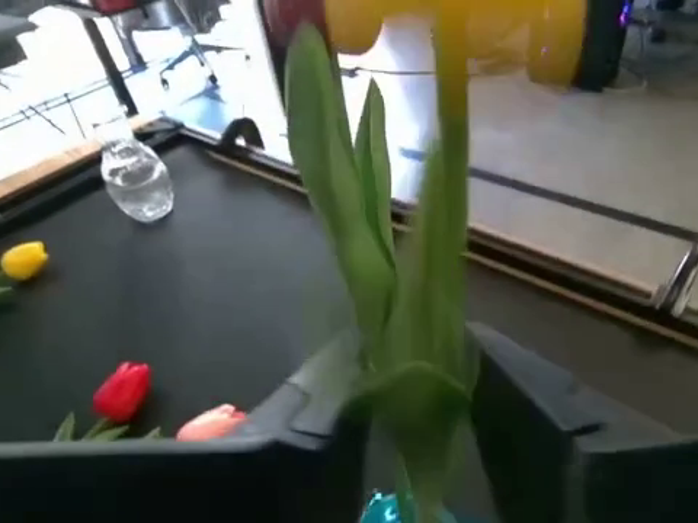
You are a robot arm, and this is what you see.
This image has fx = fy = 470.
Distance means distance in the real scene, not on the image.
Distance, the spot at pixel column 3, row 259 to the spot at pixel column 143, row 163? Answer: 18.5 centimeters
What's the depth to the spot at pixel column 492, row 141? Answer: 237.6 centimeters
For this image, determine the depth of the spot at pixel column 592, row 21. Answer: 247.1 centimeters
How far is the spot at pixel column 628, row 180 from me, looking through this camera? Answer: 198.0 centimeters
